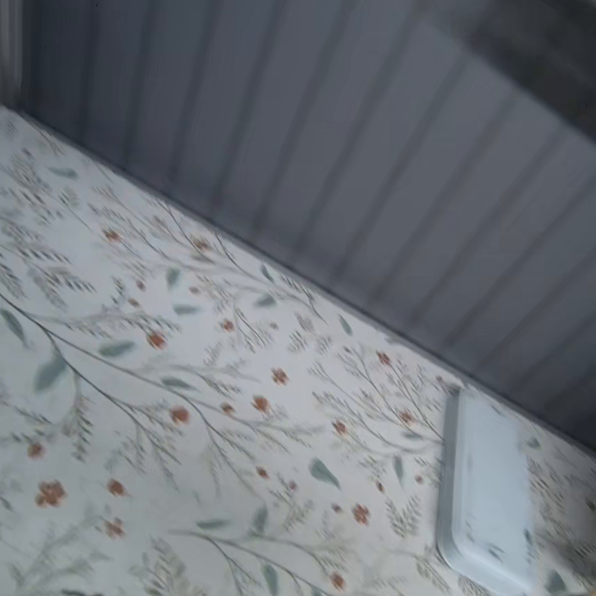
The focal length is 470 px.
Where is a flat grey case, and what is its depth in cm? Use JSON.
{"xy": [486, 498], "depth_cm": 44.0}
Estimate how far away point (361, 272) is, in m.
0.577
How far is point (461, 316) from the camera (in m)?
0.583
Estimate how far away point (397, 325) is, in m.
0.612
